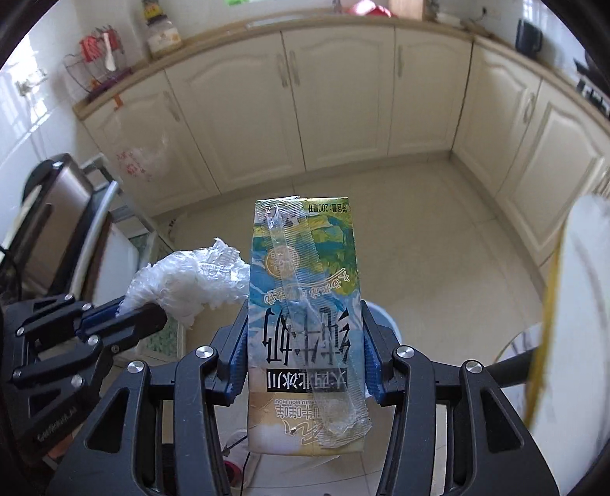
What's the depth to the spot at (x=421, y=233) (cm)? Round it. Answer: ~99 cm
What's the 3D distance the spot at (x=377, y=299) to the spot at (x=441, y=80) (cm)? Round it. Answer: ~103 cm
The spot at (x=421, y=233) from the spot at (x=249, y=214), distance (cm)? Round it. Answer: ~83 cm
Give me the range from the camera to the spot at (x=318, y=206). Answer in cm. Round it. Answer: ~12 cm
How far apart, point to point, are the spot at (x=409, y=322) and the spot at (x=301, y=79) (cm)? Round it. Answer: ~99 cm
